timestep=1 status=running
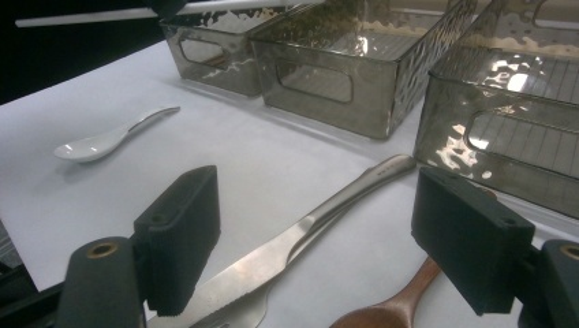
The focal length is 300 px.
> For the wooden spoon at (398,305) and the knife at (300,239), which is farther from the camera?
Between the wooden spoon at (398,305) and the knife at (300,239), the more distant from the lens is the knife.
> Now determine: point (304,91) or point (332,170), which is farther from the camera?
Seen from the camera, of point (304,91) and point (332,170) the further one is point (304,91).
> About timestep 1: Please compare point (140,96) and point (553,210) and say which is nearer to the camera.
From the camera's viewpoint, the closer of point (140,96) and point (553,210) is point (553,210).
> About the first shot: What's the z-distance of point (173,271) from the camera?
From the lens, point (173,271) is about 6.7 centimetres away.
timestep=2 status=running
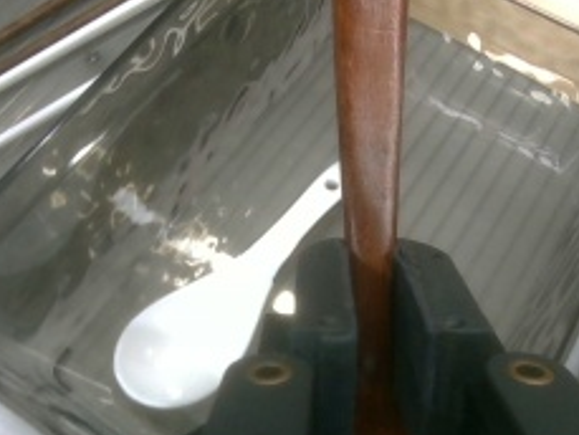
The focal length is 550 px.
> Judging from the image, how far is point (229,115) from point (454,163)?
The Euclidean distance from point (229,115) to point (454,163) measures 10.8 centimetres.
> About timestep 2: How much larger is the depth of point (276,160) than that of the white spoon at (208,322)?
From the viewpoint, point (276,160) is farther than the white spoon at (208,322) by approximately 5.1 centimetres.
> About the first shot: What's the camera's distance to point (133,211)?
The camera sees point (133,211) at a depth of 24.4 centimetres.
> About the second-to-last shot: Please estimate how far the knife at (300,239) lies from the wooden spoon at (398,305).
As the crow flies, the knife at (300,239) to the wooden spoon at (398,305) is 7.3 centimetres.
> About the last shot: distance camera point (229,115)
Measured from the camera, point (229,115) is 26.0 centimetres away.
